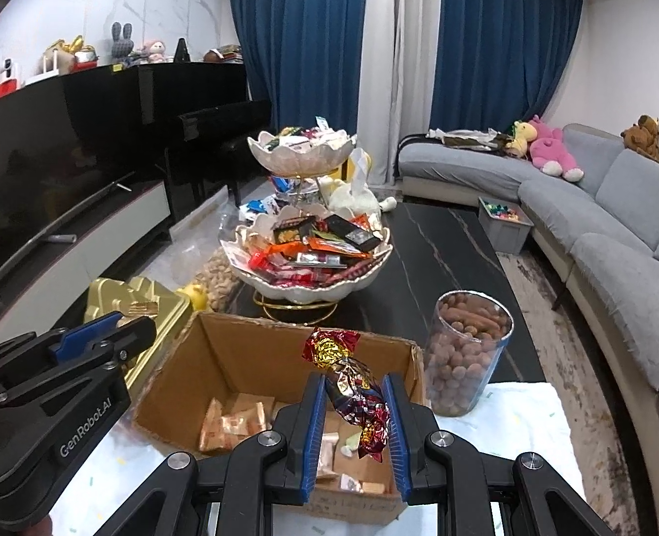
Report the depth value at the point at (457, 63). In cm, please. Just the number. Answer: 184.2
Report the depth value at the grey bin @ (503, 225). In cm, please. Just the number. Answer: 140.5
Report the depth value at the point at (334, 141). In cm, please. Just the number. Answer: 47.6
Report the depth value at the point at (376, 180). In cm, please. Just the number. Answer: 241.7
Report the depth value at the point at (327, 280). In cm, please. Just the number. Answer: 46.5
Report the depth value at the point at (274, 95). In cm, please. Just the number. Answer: 222.9
